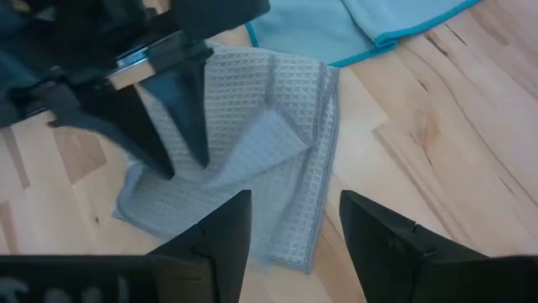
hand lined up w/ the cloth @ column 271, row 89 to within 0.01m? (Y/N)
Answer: N
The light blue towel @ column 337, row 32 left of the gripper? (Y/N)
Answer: N
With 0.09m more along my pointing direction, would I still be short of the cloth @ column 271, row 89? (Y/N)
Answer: Y
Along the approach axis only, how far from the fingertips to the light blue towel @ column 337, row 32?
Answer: 0.206m
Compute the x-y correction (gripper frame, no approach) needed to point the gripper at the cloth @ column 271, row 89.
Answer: 0.009m left, then 0.021m up
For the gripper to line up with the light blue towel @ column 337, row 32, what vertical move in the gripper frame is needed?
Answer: 0.074m up
